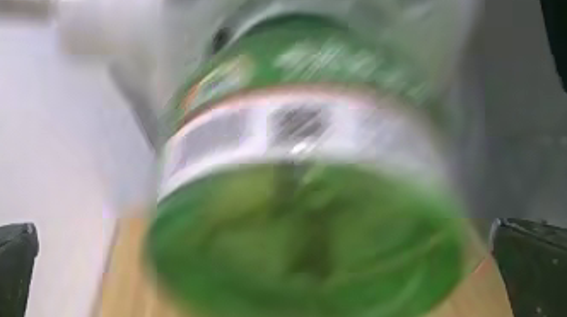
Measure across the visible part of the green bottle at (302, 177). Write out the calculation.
Physical span ≈ 4.0 cm
Edges: (161, 177), (448, 177)
Span in pixels = 448 - 161 = 287 px
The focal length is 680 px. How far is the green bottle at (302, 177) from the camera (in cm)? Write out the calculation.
Depth = focal length × physical span / span in pixels = 680 × 4.0 / 287 = 9.5 cm
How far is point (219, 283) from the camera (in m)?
0.10
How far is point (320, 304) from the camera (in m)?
0.10
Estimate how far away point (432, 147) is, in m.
0.10
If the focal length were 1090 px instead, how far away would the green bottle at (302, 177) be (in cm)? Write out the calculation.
Depth = focal length × physical span / span in pixels = 1090 × 4.0 / 287 = 15.2 cm
